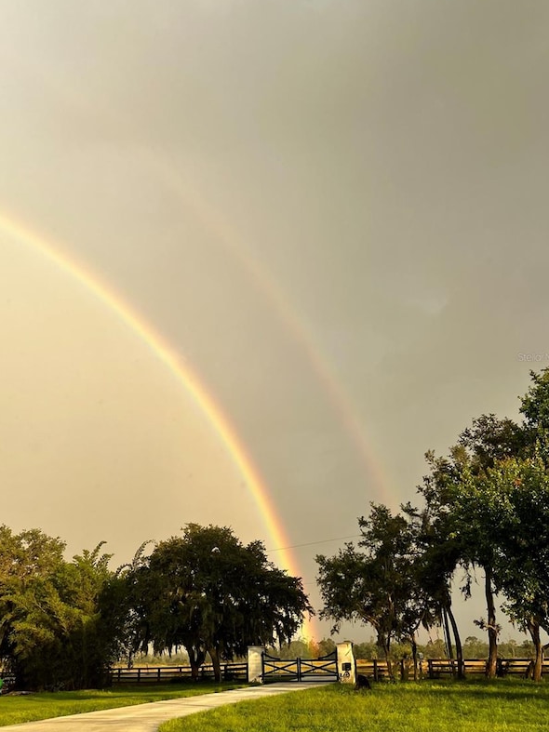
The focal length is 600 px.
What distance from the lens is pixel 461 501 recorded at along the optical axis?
71.2 feet

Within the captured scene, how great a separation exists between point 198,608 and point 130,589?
5.02 metres

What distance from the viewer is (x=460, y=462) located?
35.4m

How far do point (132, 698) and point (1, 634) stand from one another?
24.6 meters

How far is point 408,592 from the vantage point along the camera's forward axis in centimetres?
3950

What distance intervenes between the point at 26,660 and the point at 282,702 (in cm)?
2885

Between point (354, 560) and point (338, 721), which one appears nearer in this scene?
point (338, 721)

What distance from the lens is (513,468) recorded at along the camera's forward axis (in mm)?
21508

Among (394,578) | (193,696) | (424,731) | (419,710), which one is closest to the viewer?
(424,731)

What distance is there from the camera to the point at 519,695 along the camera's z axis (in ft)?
68.5

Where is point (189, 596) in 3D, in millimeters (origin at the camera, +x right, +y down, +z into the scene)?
(-5997, 16246, 42653)

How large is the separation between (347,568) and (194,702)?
60.6 ft

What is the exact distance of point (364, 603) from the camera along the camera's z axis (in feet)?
128

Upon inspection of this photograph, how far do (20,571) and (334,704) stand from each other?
123 feet

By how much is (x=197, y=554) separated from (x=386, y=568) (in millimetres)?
14335

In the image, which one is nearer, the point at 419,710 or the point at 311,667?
the point at 419,710

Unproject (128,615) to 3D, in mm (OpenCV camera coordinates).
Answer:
(-10202, 17466, 42401)

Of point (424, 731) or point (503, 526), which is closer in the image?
point (424, 731)

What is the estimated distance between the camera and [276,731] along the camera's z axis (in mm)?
13140

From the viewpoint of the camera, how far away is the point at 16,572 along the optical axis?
47.9 metres

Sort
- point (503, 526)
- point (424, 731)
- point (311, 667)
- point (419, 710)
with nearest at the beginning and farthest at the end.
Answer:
point (424, 731) → point (419, 710) → point (503, 526) → point (311, 667)

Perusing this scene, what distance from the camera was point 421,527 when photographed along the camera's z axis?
130ft

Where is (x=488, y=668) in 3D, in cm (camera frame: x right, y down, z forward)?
(1199, 1698, 3429)
